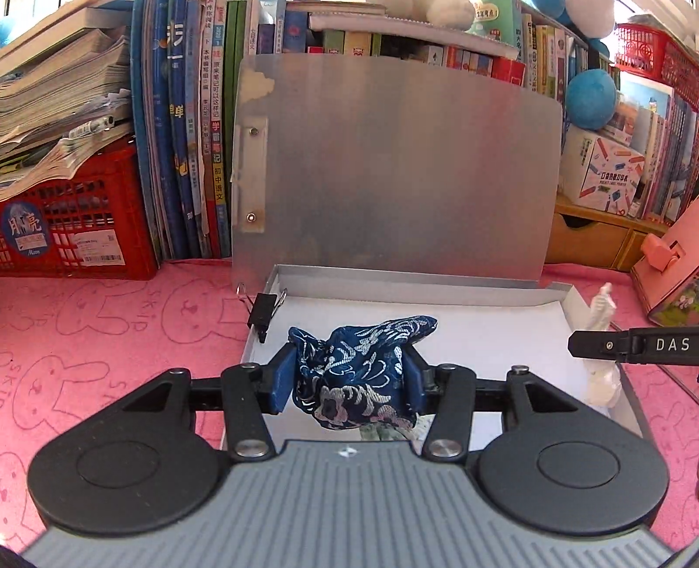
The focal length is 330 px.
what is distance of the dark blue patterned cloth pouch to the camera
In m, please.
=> It's about 0.124 metres away.
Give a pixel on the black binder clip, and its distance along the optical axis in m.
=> [261, 308], 0.226 metres
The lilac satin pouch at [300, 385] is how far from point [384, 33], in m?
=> I can't see the lilac satin pouch here.
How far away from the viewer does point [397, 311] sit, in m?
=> Its depth is about 0.279 metres.
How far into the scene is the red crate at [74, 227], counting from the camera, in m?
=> It's roughly 0.247 metres from the lens.
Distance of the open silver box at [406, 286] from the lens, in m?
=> Close to 0.277 metres.
